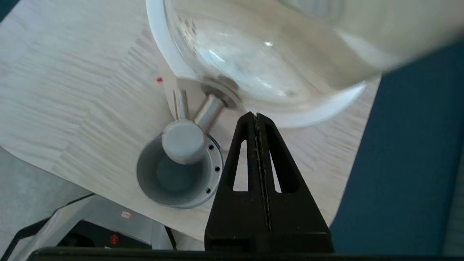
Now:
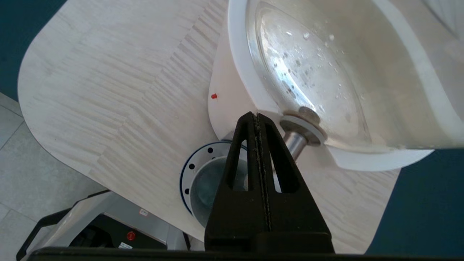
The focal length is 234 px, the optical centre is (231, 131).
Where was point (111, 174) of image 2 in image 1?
[74, 168]
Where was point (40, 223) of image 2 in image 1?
[18, 235]
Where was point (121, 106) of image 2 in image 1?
[81, 102]
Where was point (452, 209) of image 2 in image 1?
[421, 184]
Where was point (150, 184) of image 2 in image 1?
[114, 175]
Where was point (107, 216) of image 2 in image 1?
[88, 222]
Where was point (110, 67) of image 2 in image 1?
[67, 65]
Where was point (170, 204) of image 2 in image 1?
[135, 193]
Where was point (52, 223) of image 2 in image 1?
[30, 234]
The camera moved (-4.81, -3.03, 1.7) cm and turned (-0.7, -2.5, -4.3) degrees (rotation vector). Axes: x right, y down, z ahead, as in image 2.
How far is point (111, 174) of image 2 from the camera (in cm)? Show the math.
Same point in image 1: (74, 168)
Lens distortion: small
Corrected for the turn = (74, 168) rotated by (0.7, 2.5, 4.3) degrees = (86, 153)
Disparity in x = 86 - 111 = -25 px
Pixels from centre = 86 - 231 = -145 px
Depth = (focal length × move right - pixels from centre × move ahead) / disparity = (234 × (-4.81) - (-145) × 1.7) / (-25) = (-1125.54 - (-246.5)) / (-25) = -879.04 / (-25) = 35.2 cm
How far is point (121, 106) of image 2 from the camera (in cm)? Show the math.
Same point in image 1: (81, 102)
Lens distortion: small
Corrected for the turn = (81, 102) rotated by (0.7, 2.5, 4.3) degrees = (97, 89)
Disparity in x = 97 - 121 = -24 px
Pixels from centre = 97 - 231 = -134 px
Depth = (focal length × move right - pixels from centre × move ahead) / disparity = (234 × (-4.81) - (-134) × 1.7) / (-24) = (-1125.54 - (-227.8)) / (-24) = -897.74 / (-24) = 37.4 cm
